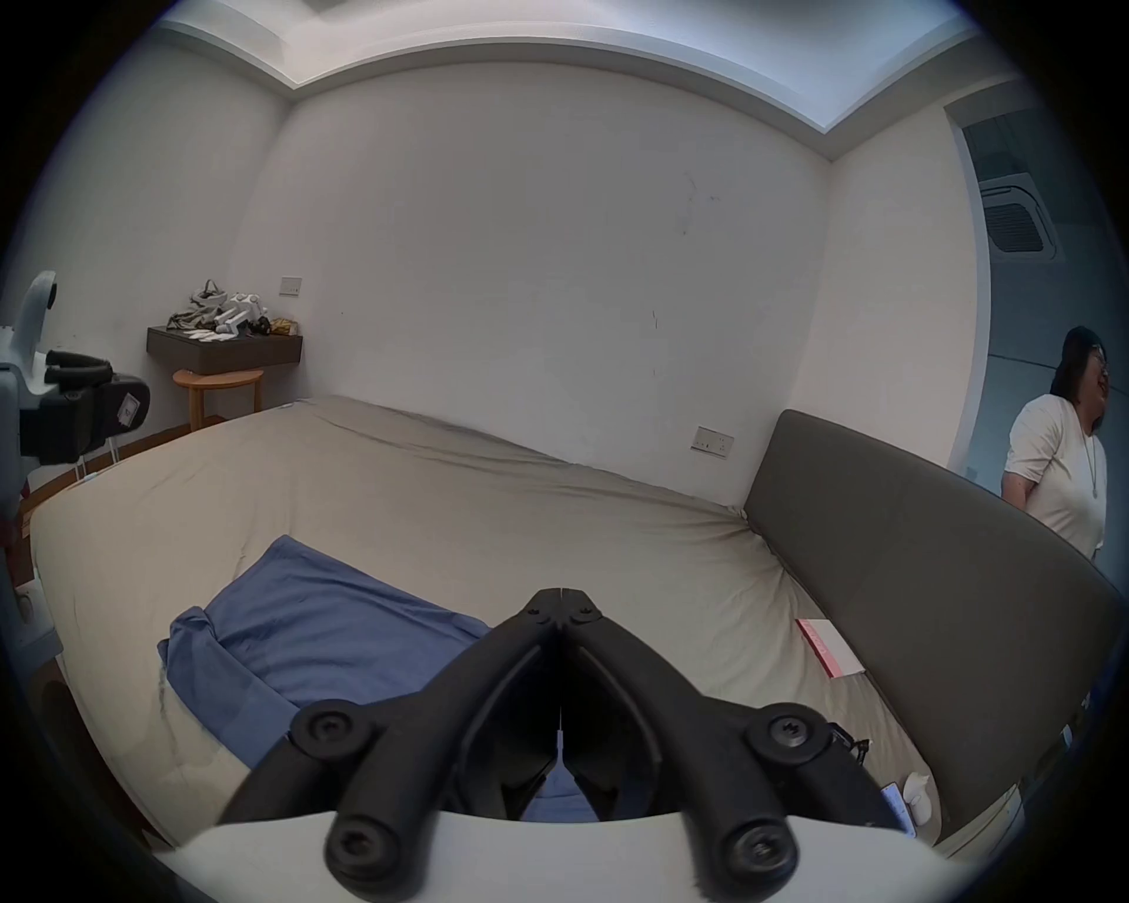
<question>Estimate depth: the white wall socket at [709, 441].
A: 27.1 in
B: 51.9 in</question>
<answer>B</answer>
